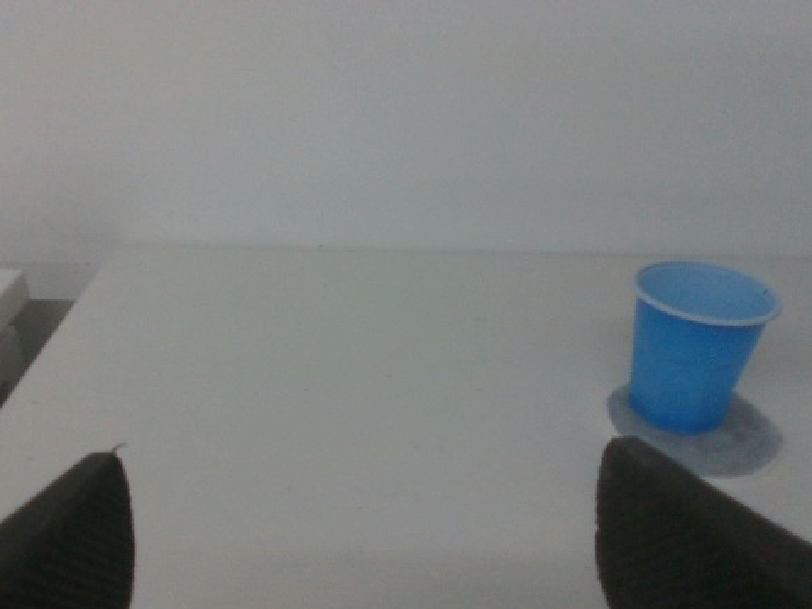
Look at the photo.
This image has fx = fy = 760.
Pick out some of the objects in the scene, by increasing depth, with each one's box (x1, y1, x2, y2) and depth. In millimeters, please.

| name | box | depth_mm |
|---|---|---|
| blue plastic cup | [629, 262, 780, 435] | 378 |
| gray round coaster | [607, 386, 783, 477] | 412 |

